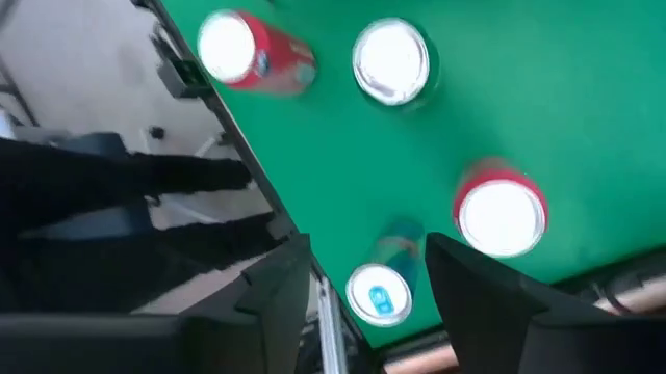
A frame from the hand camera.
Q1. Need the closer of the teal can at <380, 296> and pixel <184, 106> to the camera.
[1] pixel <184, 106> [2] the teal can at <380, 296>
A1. [2]

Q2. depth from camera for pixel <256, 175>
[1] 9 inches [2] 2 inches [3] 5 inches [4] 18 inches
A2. [4]

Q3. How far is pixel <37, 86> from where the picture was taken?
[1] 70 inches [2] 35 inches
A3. [1]

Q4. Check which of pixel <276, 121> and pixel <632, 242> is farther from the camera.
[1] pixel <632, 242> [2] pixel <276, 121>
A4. [2]

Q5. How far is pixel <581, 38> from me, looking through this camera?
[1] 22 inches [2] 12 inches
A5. [2]

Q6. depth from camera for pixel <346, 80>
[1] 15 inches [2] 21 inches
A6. [1]

